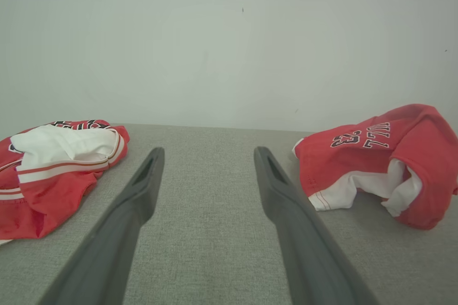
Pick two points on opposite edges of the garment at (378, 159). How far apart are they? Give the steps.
Real span ≈ 12.6 cm
Opposite edges: (366, 120), (398, 220)
Span in the image = √((398 - 366)² + (220 - 120)²) = 105 px
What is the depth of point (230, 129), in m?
0.480
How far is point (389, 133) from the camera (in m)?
0.252
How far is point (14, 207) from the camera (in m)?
0.237
